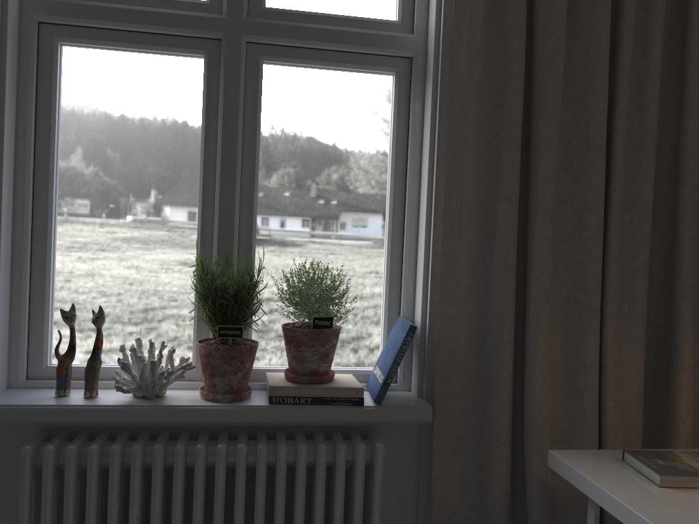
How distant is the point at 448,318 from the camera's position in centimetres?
153

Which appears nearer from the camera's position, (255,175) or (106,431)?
(106,431)

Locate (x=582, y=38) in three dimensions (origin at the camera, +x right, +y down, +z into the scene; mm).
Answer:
(594, -564, 1543)

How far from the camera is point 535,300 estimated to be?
4.86 ft

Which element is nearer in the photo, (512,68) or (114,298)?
(512,68)

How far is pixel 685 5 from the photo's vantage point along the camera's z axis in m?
1.62

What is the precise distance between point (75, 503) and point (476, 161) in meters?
1.25

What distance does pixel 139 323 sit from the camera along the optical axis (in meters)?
1.62

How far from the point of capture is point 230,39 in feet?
5.20

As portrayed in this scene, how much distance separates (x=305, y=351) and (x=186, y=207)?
51 cm

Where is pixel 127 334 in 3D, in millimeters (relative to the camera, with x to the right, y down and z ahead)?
(-591, 200, 1616)

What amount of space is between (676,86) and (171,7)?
1.36 metres

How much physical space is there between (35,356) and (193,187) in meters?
0.59

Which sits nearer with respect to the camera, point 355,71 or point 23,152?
point 23,152

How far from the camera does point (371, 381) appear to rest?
165 centimetres

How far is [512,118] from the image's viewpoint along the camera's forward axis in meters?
1.49

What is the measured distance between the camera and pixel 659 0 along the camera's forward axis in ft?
5.14

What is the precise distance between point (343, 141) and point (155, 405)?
85 centimetres

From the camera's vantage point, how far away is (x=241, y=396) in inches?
59.1

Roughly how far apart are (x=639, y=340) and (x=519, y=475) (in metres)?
0.47

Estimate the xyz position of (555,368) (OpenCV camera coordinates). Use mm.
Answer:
(527, 279, 1550)
